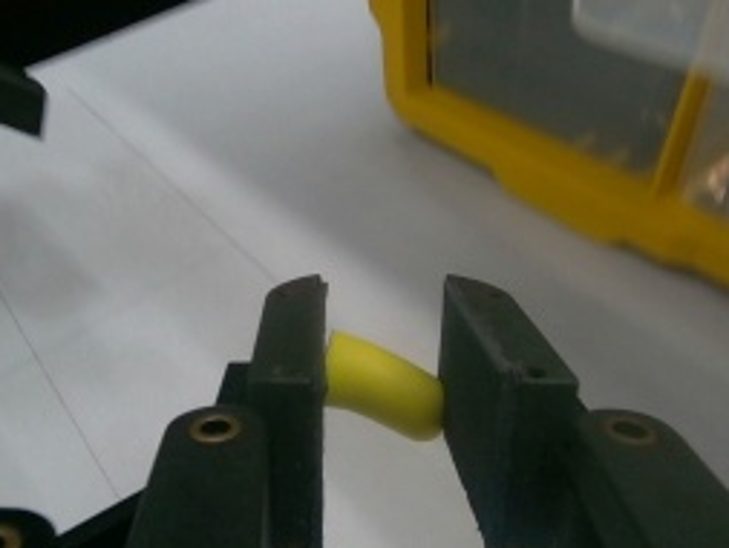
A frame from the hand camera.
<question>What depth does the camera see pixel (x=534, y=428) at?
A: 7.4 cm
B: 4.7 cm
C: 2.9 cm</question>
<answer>A</answer>
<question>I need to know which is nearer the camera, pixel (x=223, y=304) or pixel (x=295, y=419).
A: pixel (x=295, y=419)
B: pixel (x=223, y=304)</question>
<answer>A</answer>
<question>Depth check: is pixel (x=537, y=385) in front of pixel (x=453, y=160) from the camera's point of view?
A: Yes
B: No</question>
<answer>A</answer>
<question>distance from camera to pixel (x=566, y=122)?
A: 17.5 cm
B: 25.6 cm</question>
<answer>B</answer>
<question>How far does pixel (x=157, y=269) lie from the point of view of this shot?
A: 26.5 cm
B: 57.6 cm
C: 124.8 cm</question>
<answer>A</answer>
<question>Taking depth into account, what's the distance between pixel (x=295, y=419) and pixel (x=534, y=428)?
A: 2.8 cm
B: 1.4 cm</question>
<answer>A</answer>
